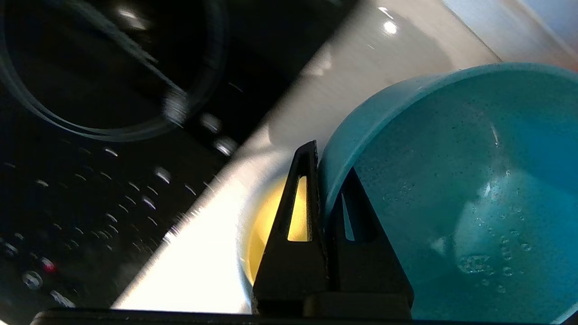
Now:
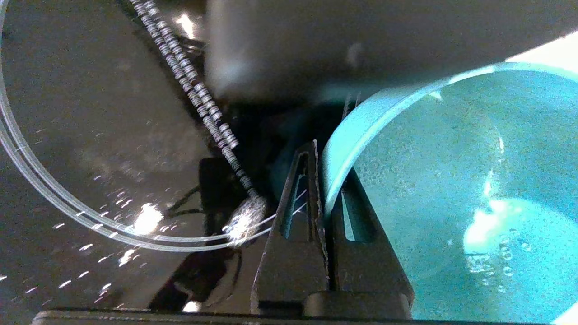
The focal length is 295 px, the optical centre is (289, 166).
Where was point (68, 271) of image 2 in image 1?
[73, 170]
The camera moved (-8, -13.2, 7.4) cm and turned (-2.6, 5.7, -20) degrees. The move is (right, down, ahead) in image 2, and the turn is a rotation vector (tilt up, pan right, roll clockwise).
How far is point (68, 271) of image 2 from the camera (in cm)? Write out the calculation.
In image 1: (73, 170)
Lens distortion: small
Without the rotation = (73, 170) rotated by (2.6, -5.7, 20) degrees = (39, 70)
Shift in y = 70 - 271 = -201 px
Pixels from centre = 70 - 166 = -96 px
Depth = (focal length * move down - pixels from centre * move ahead) / shift = (295 * (-13.2) - (-96) * 7.4) / (-201) = (-3894 - (-710.4)) / (-201) = -3183.6 / (-201) = 15.8 cm
